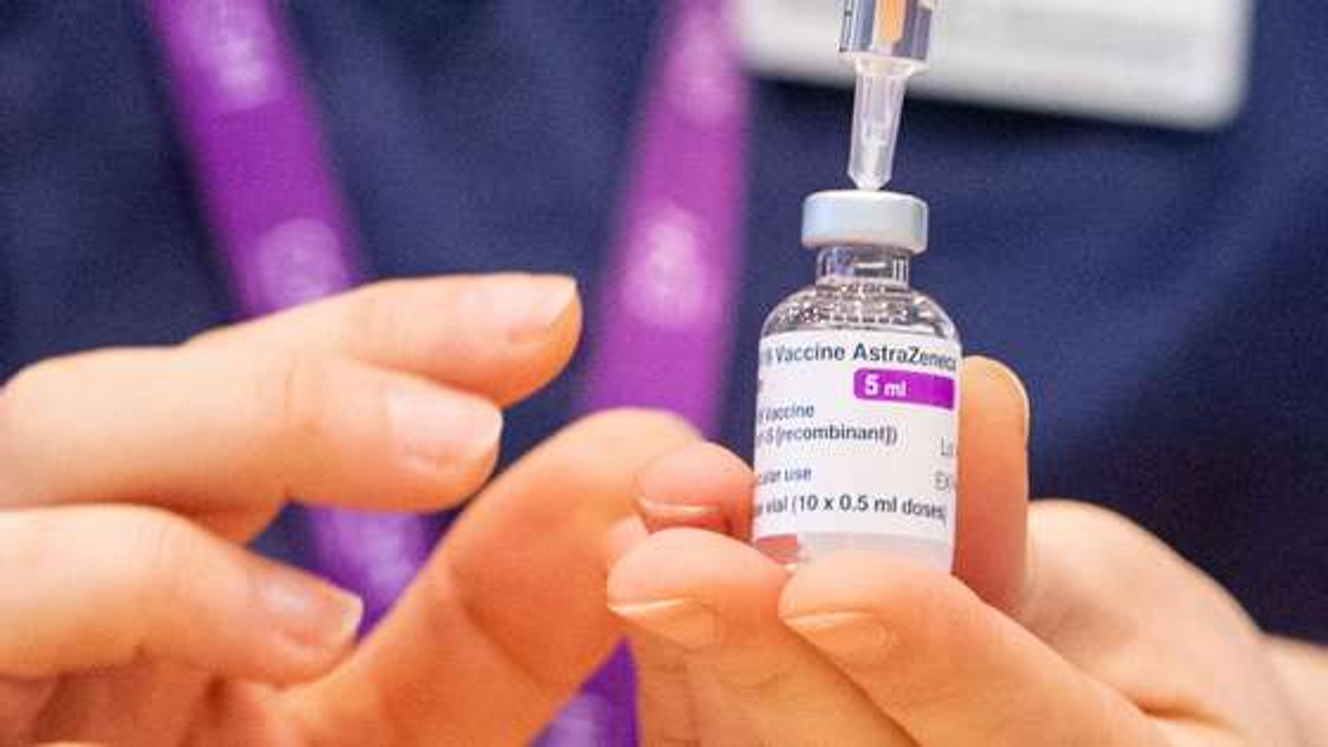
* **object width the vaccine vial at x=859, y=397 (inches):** 0.8
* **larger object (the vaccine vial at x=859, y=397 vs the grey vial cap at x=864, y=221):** vaccine vial
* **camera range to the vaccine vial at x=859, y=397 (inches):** 11.4
